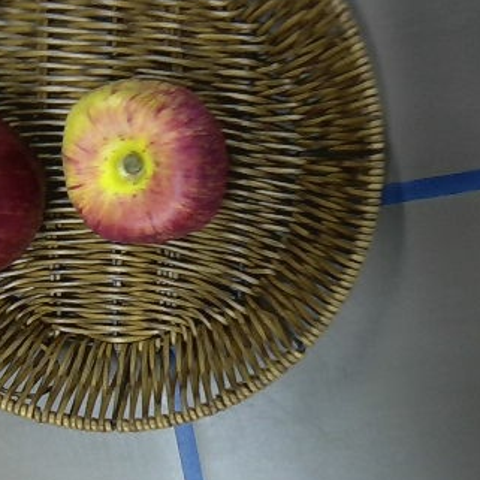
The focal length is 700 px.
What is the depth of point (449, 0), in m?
0.322
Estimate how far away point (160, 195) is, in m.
0.275
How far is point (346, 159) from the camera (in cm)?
31.4
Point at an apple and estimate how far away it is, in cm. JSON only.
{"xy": [142, 144], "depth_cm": 27.0}
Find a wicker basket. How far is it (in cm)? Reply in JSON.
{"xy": [99, 335], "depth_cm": 35.4}
